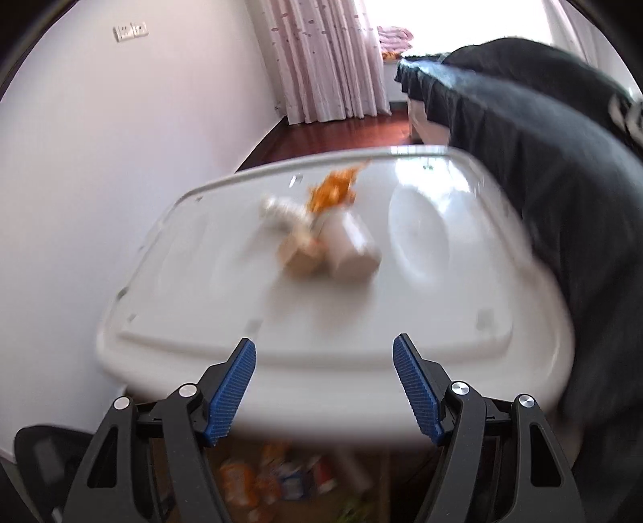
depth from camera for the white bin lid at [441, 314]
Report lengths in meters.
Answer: 0.205 m
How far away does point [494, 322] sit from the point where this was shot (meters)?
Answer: 0.184 m
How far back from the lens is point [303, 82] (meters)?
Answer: 1.413 m
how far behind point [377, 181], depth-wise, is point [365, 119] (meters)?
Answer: 1.235 m
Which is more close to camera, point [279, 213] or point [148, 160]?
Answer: Point [279, 213]
